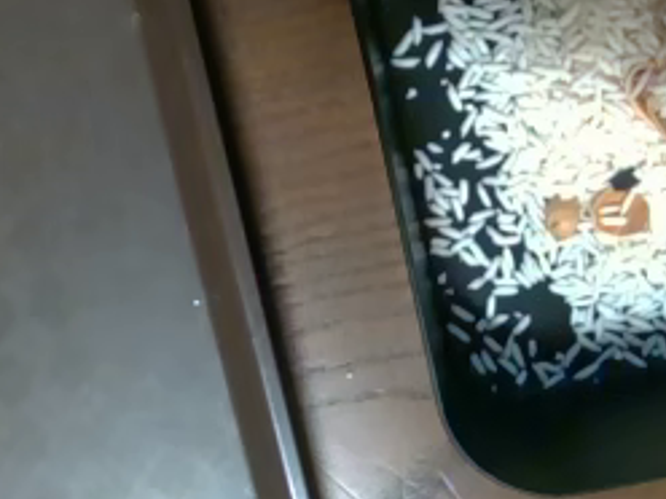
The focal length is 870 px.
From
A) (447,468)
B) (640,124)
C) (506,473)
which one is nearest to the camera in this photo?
(506,473)

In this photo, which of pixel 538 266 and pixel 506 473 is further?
pixel 538 266

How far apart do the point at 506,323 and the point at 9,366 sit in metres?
0.128

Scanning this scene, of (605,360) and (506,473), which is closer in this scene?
(506,473)

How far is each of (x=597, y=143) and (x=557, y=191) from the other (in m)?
0.014

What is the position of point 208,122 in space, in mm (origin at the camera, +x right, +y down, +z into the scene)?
(-31, -31, 212)

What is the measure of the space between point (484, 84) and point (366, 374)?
0.078m

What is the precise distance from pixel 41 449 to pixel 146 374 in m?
0.036

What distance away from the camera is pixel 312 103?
215mm

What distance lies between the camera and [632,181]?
0.215 metres

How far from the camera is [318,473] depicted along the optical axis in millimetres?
233

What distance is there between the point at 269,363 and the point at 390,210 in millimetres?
49

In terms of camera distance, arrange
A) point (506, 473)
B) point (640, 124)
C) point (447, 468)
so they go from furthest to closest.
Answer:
point (447, 468) → point (640, 124) → point (506, 473)

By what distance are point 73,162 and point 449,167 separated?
0.093m

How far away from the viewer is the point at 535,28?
210 mm

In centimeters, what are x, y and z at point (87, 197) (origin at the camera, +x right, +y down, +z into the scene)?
(-6.2, -1.3, 21.5)

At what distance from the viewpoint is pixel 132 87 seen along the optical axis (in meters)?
0.211

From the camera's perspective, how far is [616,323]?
223mm

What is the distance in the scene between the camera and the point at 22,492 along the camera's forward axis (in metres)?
0.226

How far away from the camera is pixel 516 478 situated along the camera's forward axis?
0.190 m

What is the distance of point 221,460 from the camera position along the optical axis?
8.92 inches

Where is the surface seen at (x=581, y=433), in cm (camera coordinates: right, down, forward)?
(5.8, 4.4, 21.1)
